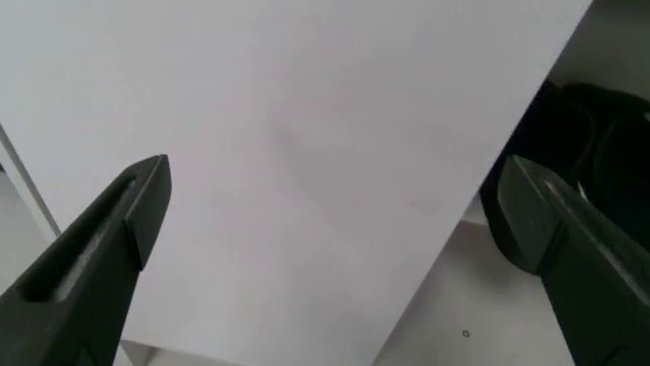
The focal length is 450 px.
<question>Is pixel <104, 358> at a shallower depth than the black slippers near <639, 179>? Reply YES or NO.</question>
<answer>YES</answer>
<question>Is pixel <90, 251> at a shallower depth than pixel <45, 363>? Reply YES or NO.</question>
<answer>NO</answer>
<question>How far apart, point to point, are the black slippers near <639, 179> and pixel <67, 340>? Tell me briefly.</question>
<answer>About 37.5 cm, straight-line.</answer>
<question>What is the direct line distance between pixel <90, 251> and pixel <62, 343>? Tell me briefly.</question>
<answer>Roughly 2.2 cm.</answer>
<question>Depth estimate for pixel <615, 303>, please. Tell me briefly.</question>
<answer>8.0 cm or so.</answer>
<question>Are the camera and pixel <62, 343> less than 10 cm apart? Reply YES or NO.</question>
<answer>YES</answer>
